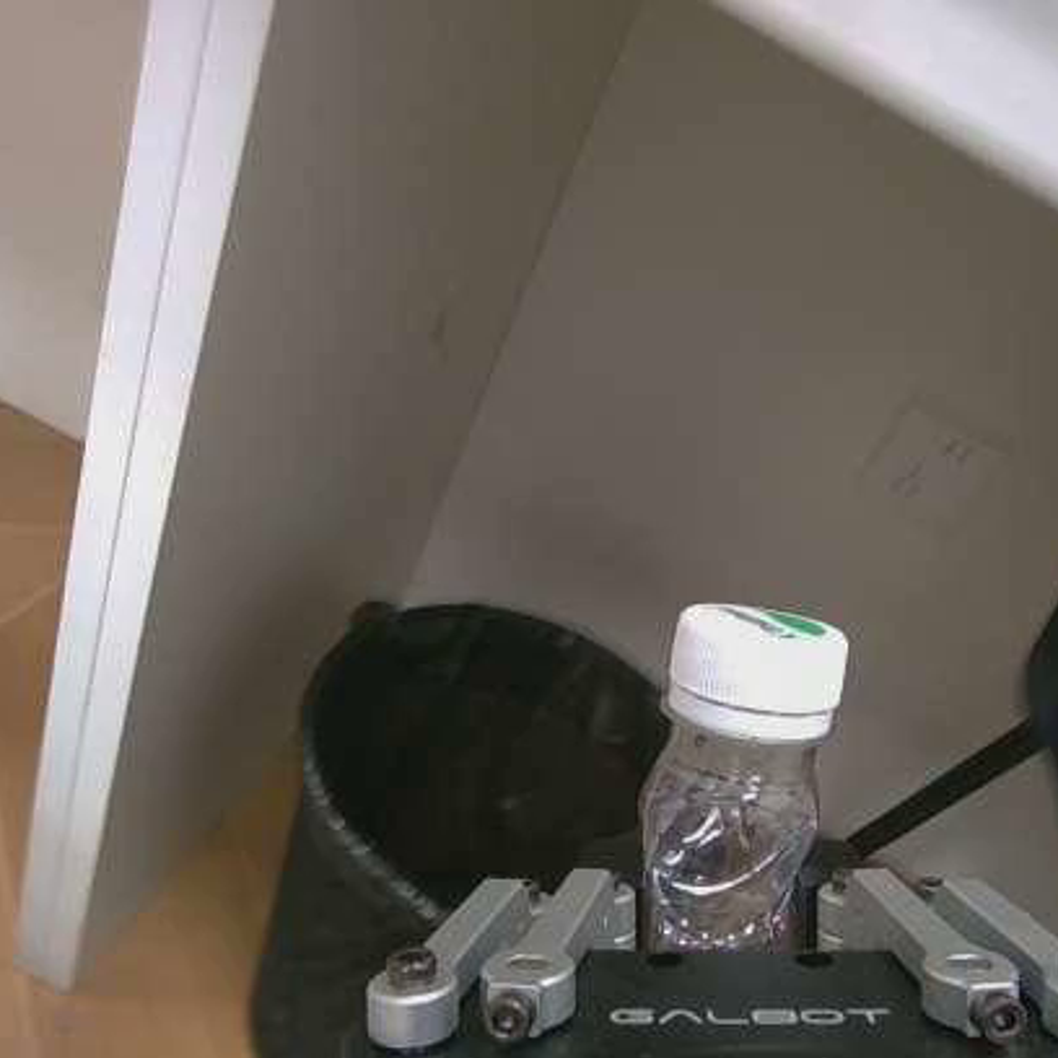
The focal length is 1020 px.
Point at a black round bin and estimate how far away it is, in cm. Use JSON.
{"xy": [483, 740], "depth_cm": 62.1}
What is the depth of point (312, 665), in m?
0.72
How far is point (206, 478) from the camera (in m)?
0.41
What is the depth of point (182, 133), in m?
0.31
